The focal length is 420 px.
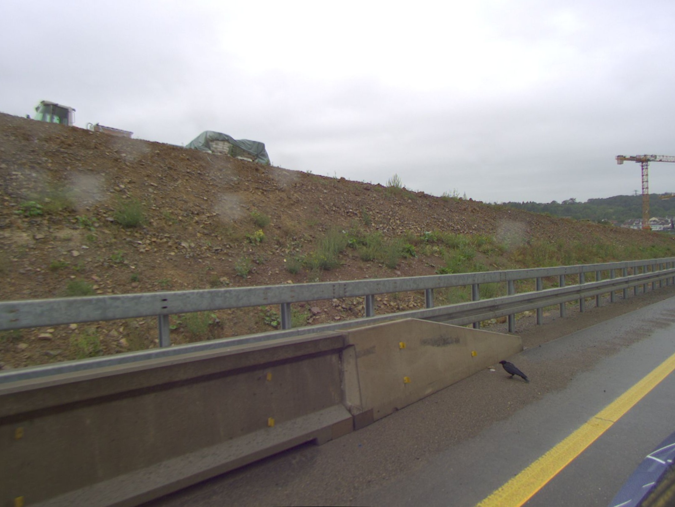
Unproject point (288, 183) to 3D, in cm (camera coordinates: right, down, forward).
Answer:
(-187, -256, 1577)

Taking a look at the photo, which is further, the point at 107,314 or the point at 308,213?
the point at 308,213

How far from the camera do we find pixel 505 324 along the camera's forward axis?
9031 mm

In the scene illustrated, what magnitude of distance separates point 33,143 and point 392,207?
42.2 feet

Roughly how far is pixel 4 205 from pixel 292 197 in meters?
8.48

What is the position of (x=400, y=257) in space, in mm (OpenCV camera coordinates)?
(2039, 125, 13663)

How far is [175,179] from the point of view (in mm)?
12128

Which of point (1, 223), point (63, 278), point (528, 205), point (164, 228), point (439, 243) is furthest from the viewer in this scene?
point (528, 205)

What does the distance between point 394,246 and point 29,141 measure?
1072 cm

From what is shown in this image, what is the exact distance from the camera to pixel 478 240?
62.2ft

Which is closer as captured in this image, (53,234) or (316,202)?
(53,234)

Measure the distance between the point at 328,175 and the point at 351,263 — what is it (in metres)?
8.51

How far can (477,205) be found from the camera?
2544 cm

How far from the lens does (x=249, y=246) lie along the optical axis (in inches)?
419

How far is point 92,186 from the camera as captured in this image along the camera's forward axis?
32.4 feet

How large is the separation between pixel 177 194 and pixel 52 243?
4144 millimetres

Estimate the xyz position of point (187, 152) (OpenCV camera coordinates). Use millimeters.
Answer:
(-5211, -3352, 14317)

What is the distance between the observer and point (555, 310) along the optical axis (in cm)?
1100

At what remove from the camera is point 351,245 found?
44.0ft

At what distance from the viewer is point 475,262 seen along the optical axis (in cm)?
1368

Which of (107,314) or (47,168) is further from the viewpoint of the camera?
(47,168)

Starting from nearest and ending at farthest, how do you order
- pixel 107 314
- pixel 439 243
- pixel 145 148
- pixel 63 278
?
pixel 63 278 < pixel 107 314 < pixel 145 148 < pixel 439 243

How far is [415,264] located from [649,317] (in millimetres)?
6127
